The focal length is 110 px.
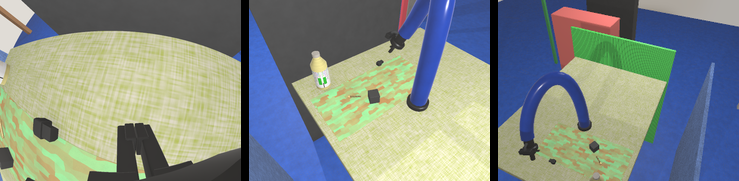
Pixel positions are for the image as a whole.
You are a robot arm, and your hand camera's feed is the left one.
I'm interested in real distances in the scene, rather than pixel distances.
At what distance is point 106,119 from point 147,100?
41 millimetres

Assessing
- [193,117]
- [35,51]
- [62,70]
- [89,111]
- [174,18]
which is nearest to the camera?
[193,117]

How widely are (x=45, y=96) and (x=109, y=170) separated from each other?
0.122 meters

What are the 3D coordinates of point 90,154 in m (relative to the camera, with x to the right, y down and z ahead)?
(-0.031, 0.064, 0.091)

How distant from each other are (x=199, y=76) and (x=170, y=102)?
42mm

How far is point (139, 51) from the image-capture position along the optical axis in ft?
0.338

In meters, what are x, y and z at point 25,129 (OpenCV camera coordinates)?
(-0.164, 0.068, 0.121)

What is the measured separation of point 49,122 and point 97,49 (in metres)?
0.104

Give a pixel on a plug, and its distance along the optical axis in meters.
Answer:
(45, 129), 0.091 meters

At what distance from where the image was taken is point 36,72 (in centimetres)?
13.8

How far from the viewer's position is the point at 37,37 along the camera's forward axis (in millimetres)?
1740

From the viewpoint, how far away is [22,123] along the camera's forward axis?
12.6 cm

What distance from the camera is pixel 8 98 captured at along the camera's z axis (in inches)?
6.23

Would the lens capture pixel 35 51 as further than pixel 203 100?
Yes

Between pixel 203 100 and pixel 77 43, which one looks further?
pixel 77 43

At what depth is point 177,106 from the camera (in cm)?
8.4

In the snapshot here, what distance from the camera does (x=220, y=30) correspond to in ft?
0.624

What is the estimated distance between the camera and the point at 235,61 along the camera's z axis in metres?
0.073
